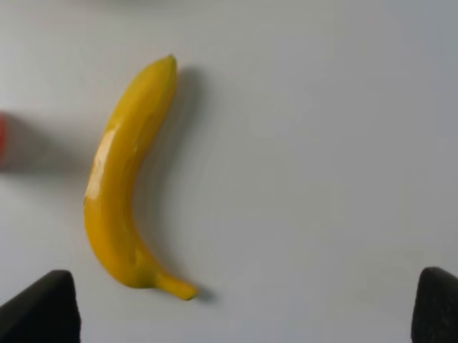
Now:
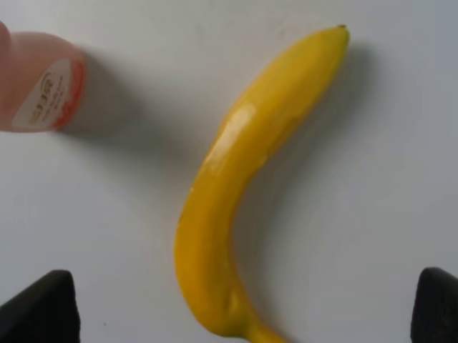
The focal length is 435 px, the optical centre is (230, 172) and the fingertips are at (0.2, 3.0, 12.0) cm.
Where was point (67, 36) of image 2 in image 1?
out of view
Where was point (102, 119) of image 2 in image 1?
[24, 158]
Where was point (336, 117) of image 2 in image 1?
[188, 117]
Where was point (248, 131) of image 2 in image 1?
[120, 131]
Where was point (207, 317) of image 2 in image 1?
[120, 272]
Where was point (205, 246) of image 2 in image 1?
[105, 216]
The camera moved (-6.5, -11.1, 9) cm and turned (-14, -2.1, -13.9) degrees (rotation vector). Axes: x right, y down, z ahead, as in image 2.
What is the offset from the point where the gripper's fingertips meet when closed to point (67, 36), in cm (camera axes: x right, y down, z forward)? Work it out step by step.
Match in image 1: out of view, so can't triangulate
Depth by eye: about 26.8 cm
Right of the camera: about -9.9 cm
Down from the camera: about -8.3 cm
Offset = (right, down, depth) - fingertips = (-9.9, -8.3, 26.8) - (0.2, 3.0, 12.0) = (-10.1, -11.3, 14.8) cm
Between the fingers? no
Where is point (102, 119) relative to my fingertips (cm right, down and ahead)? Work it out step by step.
Match in image 1: (24, 158)
Lens distortion: small
With the camera's turn undone = (24, 158) rotated by (14, 2.1, 13.9) degrees = (56, 1)
Parallax in y = 1 - 119 = -118 px
Pixels from centre = 1 - 172 = -171 px
Depth = (focal length * move down - pixels from centre * move ahead) / parallax = (435 * (-11.1) - (-171) * 9) / (-118) = (-4828.5 - (-1539)) / (-118) = -3289.5 / (-118) = 27.9 cm
Right of the camera = (x - centre x) * depth / focal length = (102 - 230) * 27.9 / 435 = -8.2 cm
Down from the camera = (y - centre y) * depth / focal length = (119 - 172) * 27.9 / 435 = -3.4 cm
Offset = (right, down, depth) - fingertips = (-8.2, -3.4, 27.9) - (0.2, 3.0, 12.0) = (-8.4, -6.4, 15.9) cm
Between the fingers? no
